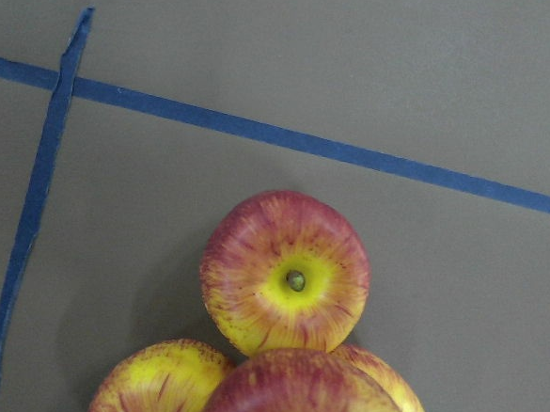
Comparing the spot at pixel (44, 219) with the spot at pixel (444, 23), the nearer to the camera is the spot at pixel (44, 219).
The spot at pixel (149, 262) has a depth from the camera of 216 millimeters.
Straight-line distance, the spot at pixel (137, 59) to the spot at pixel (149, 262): 101 millimeters.
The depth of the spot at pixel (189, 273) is 219 millimeters.
